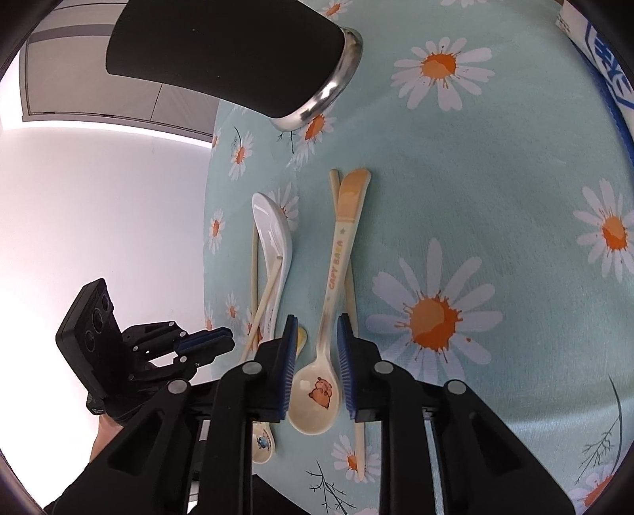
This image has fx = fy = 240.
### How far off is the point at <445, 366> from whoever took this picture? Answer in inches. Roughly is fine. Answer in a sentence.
Measured from the camera, the point at <445, 366> is 3 in away.

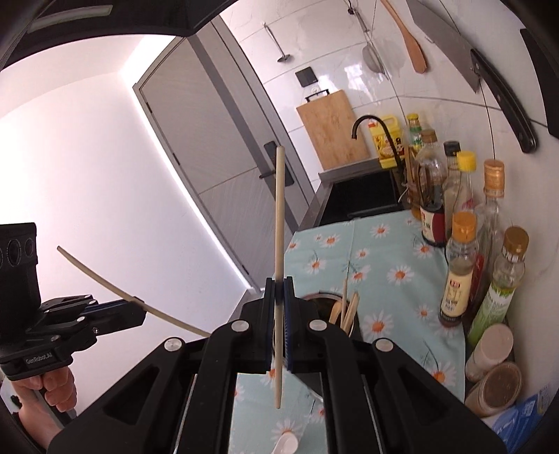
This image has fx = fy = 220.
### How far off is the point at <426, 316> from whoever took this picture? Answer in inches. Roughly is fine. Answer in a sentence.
Measured from the camera, the point at <426, 316> is 11 in away.

